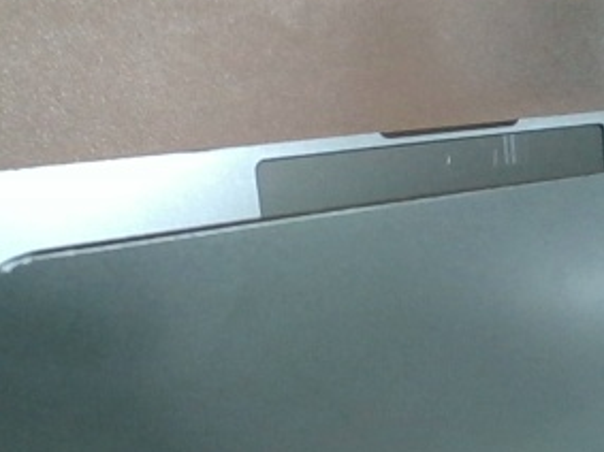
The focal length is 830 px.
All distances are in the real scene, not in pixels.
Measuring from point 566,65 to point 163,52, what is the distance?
0.147 m

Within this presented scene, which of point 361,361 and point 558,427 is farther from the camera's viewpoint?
point 558,427

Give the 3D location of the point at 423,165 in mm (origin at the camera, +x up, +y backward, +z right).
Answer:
(18, -251, 37)

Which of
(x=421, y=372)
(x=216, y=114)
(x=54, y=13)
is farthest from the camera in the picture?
(x=216, y=114)

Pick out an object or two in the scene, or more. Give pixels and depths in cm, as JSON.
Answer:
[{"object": "lid", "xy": [477, 382], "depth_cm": 18.7}]

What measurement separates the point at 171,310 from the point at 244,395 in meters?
0.024

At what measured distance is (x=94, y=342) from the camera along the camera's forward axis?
14.4 cm

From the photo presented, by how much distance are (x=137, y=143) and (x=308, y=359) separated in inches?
3.12

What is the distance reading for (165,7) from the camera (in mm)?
216

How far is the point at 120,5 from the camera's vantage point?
8.27 inches

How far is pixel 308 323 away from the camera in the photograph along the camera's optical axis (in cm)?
16.2

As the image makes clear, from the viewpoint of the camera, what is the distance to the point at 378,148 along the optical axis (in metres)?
0.242

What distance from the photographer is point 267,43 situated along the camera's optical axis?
0.756 ft

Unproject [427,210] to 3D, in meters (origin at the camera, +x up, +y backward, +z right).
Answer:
(0.003, -0.168, 0.025)

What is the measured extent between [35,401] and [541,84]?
0.671 feet

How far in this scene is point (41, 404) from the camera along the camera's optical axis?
0.468 feet

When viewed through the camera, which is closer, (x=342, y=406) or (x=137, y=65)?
(x=342, y=406)

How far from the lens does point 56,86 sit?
0.202 meters
